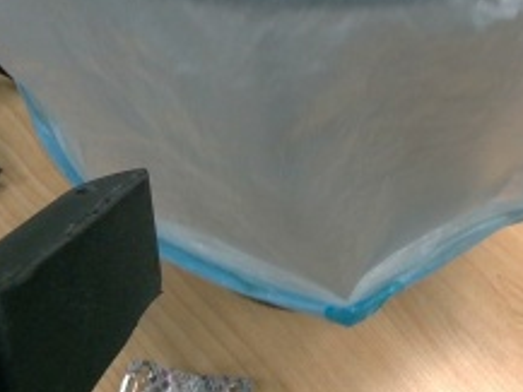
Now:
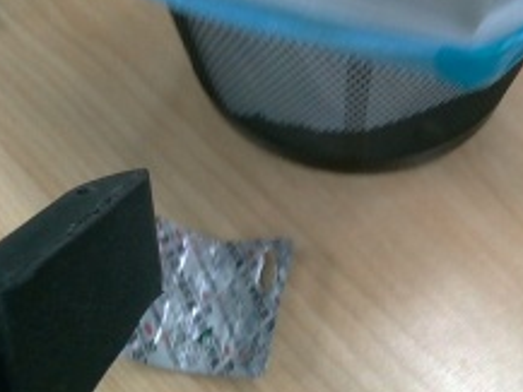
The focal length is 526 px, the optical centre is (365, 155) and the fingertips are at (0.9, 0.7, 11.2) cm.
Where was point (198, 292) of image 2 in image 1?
out of view
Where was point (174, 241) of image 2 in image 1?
[161, 379]
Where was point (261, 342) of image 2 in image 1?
out of view
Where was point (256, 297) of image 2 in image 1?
out of view
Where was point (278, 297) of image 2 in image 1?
out of view
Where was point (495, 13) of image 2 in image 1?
[365, 276]
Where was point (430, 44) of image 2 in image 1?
[320, 304]
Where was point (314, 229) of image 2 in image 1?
[273, 361]
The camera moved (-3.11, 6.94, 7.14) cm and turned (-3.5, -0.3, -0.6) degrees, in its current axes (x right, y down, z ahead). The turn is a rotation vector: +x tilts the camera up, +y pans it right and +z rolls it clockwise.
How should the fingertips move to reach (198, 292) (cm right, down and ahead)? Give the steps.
Same point in image 1: out of view, so can't triangulate
Depth by eye ≈ 22.9 cm
Right of the camera = (x − centre x) × depth / focal length = (198 − 365) × 22.9 / 526 = -7.3 cm
Down from the camera = (y − centre y) × depth / focal length = (292 − 155) × 22.9 / 526 = 6.0 cm
Offset = (right, down, depth) − fingertips = (-7.3, 6.0, 22.9) − (0.9, 0.7, 11.2) = (-8.2, 5.3, 11.7) cm
Between the fingers? no
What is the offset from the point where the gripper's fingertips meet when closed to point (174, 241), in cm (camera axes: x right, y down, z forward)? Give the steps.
Same point in image 1: (161, 379)
Lens distortion: small
Without the rotation = (161, 379) rotated by (3.5, 0.3, 0.6) degrees = (167, 340)
Disparity in y = 340 − 241 = 99 px
Pixels from centre = 340 − 155 = 185 px
Depth = (focal length × move down − pixels from centre × move ahead) / disparity = (526 × 6.94 − 185 × 7.14) / 99 = (3650.44 − 1320.9) / 99 = 2329.54 / 99 = 23.5 cm
Right of the camera = (x − centre x) × depth / focal length = (174 − 365) × 23.5 / 526 = -8.5 cm
Down from the camera = (y − centre y) × depth / focal length = (241 − 155) × 23.5 / 526 = 3.8 cm
Offset = (right, down, depth) − fingertips = (-8.5, 3.8, 23.5) − (0.9, 0.7, 11.2) = (-9.4, 3.1, 12.3) cm
Between the fingers? no
